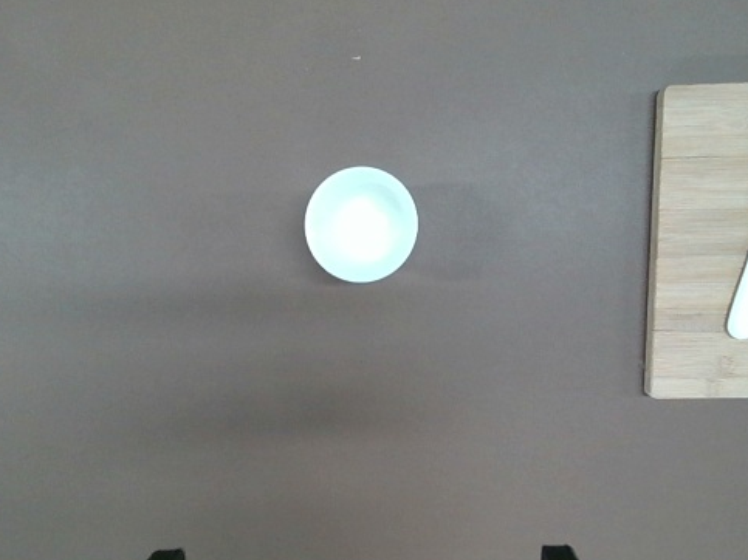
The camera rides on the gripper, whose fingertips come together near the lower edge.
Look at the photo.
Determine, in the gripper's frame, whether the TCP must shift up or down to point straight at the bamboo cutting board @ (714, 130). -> up
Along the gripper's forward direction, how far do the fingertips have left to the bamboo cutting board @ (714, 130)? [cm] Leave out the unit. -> 29.8
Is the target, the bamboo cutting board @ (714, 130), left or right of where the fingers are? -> right
